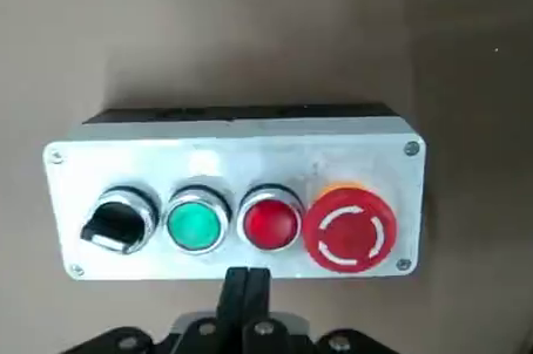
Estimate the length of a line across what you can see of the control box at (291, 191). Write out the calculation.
Real size ~ 16.9 cm
Edge pixels: (50, 197), (422, 189)
Size in the image = sqrt((422 - 50)**2 + (197 - 189)**2) = 372 px
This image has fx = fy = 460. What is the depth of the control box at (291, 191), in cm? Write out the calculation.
Distance = focal length * real size / size in the image = 460 * 16.9 / 372 = 20.9 cm
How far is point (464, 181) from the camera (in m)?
0.272
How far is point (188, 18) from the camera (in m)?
0.247
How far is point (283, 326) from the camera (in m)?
0.108
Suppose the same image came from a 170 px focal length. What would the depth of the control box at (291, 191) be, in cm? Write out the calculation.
Distance = focal length * real size / size in the image = 170 * 16.9 / 372 = 7.7 cm
